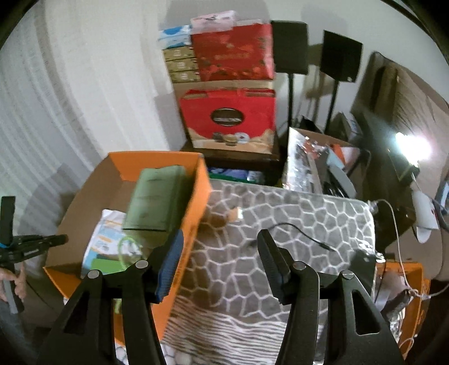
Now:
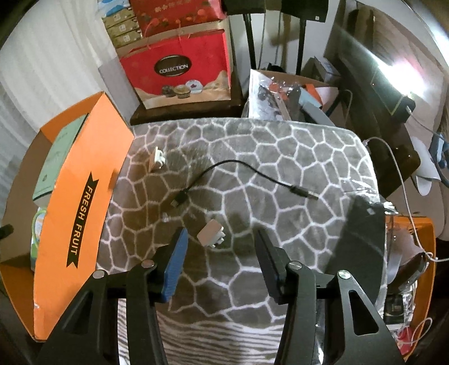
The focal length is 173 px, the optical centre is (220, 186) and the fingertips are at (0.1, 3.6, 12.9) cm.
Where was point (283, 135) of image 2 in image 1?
[319, 206]
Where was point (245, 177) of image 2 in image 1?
[294, 234]
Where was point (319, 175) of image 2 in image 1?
[338, 236]
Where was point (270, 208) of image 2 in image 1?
[307, 255]
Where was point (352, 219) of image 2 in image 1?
[353, 264]
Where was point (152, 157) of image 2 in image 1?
[234, 213]
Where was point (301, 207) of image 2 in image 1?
[325, 255]
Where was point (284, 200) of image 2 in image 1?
[316, 251]
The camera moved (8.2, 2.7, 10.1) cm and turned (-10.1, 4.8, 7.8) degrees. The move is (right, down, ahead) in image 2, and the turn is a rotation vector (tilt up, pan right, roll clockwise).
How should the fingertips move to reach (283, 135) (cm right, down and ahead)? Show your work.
Same point in image 1: (319, 206)
Lens distortion: too large to triangulate
Depth ≈ 20.3 cm
Right of the camera ≈ 8.1 cm
Down from the camera ≈ -6.5 cm
From the fingertips = (right, down, depth) - fingertips = (8.1, -6.5, 20.3) - (0.1, 3.6, 12.9) = (8.0, -10.1, 7.4) cm
Would closing now pinch that exact spot? no
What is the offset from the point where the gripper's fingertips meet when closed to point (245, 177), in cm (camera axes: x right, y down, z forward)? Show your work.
Same point in image 1: (294, 234)
Lens distortion: too large to triangulate
Depth ≈ 18.2 cm
Right of the camera = (x - centre x) × depth / focal length = (245 - 220) × 18.2 / 173 = 2.6 cm
Down from the camera = (y - centre y) × depth / focal length = (177 - 186) × 18.2 / 173 = -0.9 cm
From the fingertips = (right, down, depth) - fingertips = (2.6, -0.9, 18.2) - (0.1, 3.6, 12.9) = (2.5, -4.5, 5.3) cm
Would closing now pinch that exact spot? no
